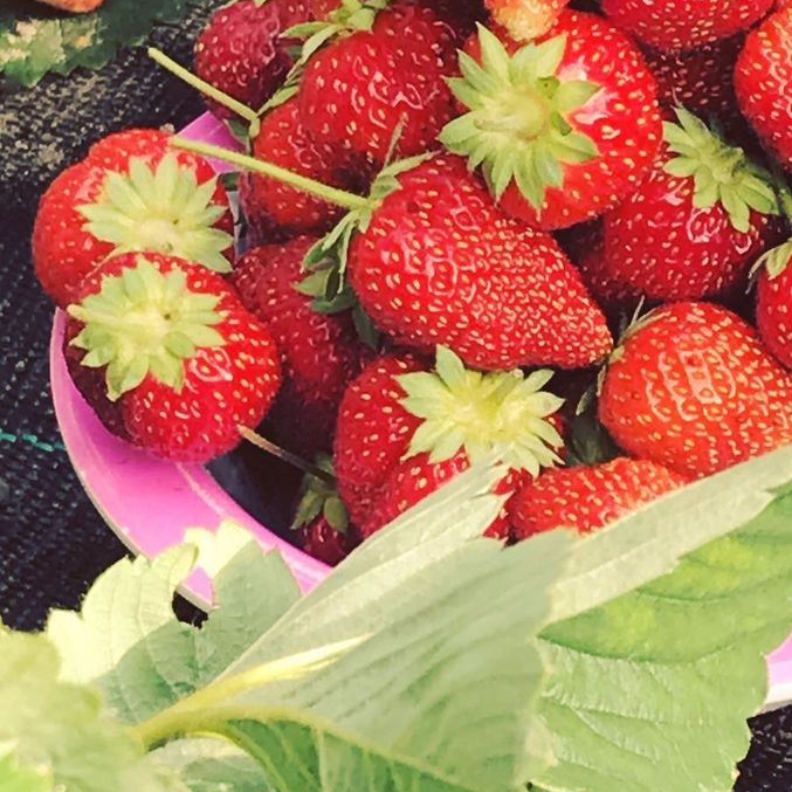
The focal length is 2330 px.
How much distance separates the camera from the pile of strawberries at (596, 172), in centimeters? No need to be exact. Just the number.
41
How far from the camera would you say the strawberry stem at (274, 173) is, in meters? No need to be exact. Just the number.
0.43
